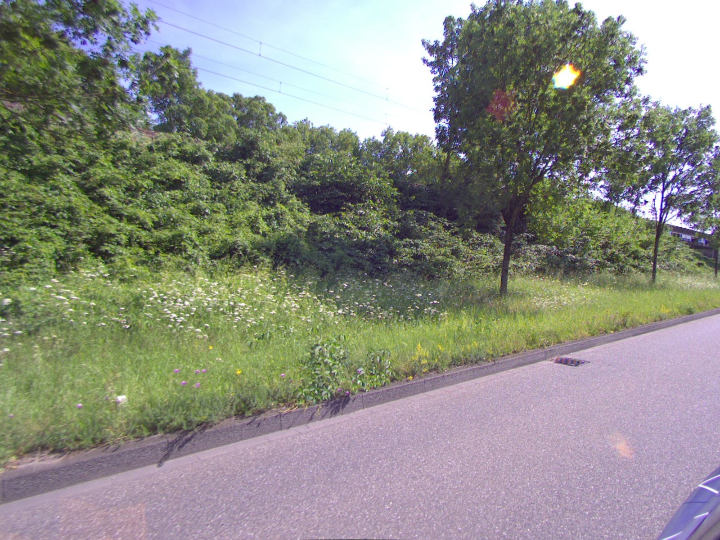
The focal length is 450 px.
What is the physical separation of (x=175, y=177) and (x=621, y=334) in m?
12.6

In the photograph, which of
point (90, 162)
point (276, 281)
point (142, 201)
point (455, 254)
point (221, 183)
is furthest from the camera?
point (455, 254)

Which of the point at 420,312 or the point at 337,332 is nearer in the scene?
the point at 337,332

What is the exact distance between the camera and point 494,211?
21.3 metres

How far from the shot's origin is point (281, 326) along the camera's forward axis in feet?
23.3

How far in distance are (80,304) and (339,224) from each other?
9.86 m

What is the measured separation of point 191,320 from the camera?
5.98 meters

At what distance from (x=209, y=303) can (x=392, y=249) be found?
8708 millimetres

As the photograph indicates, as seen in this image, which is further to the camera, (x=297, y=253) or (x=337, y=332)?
(x=297, y=253)

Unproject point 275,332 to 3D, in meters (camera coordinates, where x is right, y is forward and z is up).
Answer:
(-1.33, 6.98, -0.95)

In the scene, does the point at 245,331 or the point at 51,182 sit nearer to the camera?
the point at 245,331

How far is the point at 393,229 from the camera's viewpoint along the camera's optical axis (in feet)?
58.4

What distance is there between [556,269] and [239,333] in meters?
19.0

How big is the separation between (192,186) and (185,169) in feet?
2.95

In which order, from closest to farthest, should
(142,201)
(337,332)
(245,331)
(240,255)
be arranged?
1. (245,331)
2. (337,332)
3. (240,255)
4. (142,201)

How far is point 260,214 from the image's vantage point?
13.5 m

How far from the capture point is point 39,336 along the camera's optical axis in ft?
19.3

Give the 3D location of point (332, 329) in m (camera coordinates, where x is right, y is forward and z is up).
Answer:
(-0.49, 7.95, -1.02)

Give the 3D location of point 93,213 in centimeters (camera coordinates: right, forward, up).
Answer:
(-689, 1142, 139)

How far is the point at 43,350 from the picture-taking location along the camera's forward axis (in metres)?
5.52

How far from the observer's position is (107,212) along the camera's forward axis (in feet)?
36.0

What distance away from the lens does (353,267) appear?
1378cm

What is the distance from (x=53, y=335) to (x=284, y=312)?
3.33 m
